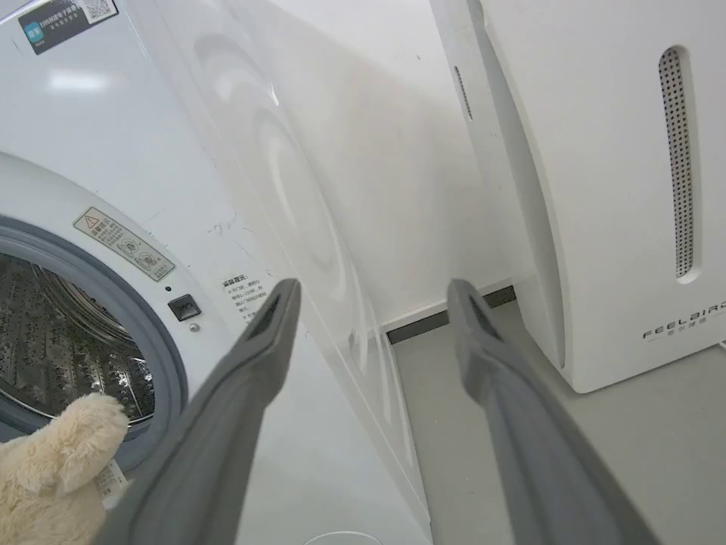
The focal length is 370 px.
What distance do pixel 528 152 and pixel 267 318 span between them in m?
0.474

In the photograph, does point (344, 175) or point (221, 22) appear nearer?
point (221, 22)

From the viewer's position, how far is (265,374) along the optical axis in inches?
3.26

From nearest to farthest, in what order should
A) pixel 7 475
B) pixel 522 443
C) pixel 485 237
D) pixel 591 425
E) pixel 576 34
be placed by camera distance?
pixel 522 443 < pixel 7 475 < pixel 576 34 < pixel 591 425 < pixel 485 237

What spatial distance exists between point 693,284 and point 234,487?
69.0cm

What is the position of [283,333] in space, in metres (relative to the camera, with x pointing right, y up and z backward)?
(-0.019, -0.015, -0.090)

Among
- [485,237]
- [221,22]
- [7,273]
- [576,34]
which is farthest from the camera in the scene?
[485,237]

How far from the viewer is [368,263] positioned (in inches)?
35.05

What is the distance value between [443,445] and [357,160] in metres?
0.588

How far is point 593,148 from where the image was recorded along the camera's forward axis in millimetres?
433

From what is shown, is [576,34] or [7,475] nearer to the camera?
[7,475]

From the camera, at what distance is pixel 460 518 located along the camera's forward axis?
55.1cm

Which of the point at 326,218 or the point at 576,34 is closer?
the point at 576,34

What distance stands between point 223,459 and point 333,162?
0.778m

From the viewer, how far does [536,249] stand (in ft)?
1.781

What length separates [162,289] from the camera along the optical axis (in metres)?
0.338

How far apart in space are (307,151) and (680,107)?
614 millimetres

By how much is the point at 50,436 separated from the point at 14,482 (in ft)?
0.128

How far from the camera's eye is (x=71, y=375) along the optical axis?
0.679 metres

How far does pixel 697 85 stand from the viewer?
0.403 metres

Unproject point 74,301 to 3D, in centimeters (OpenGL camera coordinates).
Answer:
(-55.6, -5.6, -71.1)

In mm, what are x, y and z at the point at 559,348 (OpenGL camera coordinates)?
(333, -129, -624)

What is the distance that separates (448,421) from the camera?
0.710 meters
